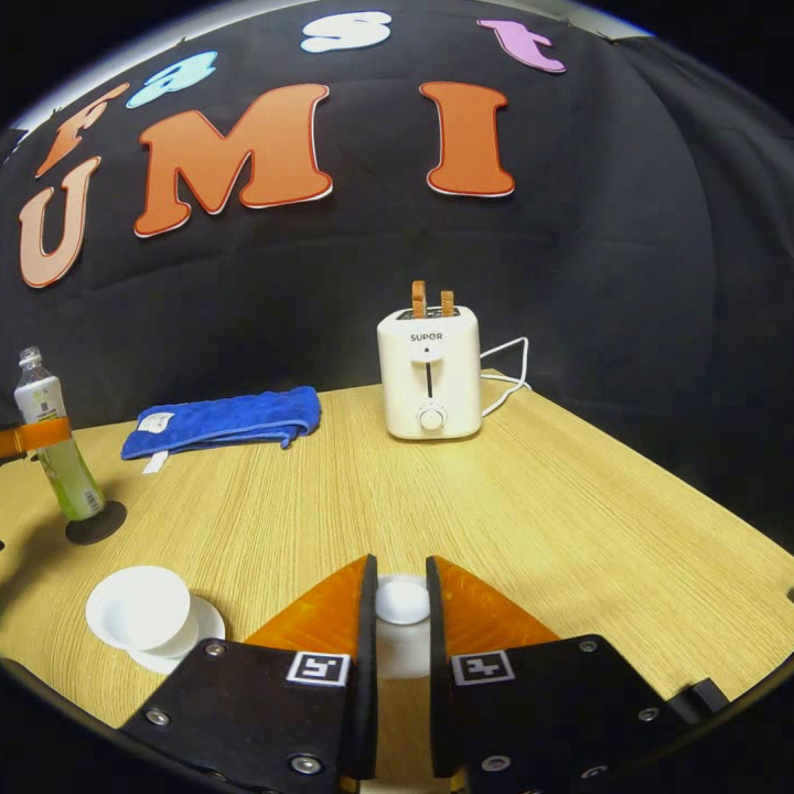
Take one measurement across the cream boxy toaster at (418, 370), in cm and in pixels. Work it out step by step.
Actual span ≈ 12.6 cm
Edges: (380, 374), (480, 366)
Span in pixels = sqrt((480 - 380)^2 + (374 - 366)^2) = 100 px
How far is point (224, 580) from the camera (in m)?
0.235
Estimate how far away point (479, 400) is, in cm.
44.5
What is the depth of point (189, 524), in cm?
31.4
